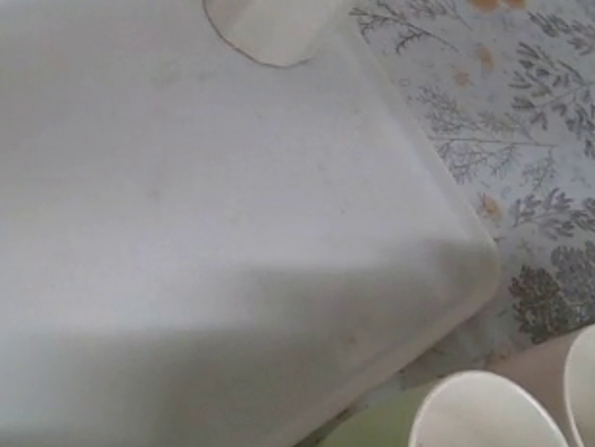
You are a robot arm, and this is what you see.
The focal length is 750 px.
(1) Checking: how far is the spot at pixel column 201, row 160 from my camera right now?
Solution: 39.5 centimetres
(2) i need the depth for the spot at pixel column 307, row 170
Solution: 43.0 centimetres
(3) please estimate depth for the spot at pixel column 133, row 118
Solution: 38.3 centimetres
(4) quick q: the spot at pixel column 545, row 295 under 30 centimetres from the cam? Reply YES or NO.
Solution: NO
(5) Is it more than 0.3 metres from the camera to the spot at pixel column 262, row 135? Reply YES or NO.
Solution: YES
